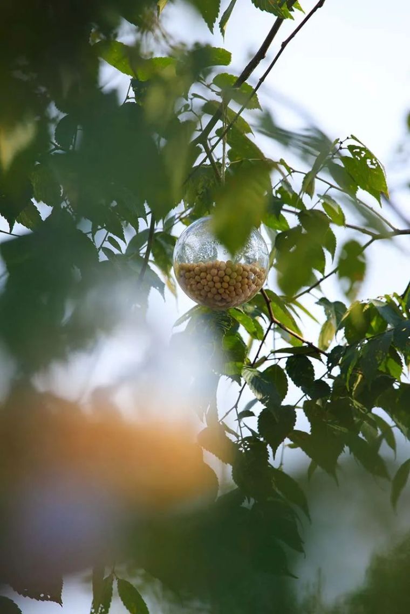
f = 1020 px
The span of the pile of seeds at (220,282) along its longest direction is 9.2 centimeters.
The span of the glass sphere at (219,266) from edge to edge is 10.1 centimeters.
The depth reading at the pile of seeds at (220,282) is 108.5 centimeters.
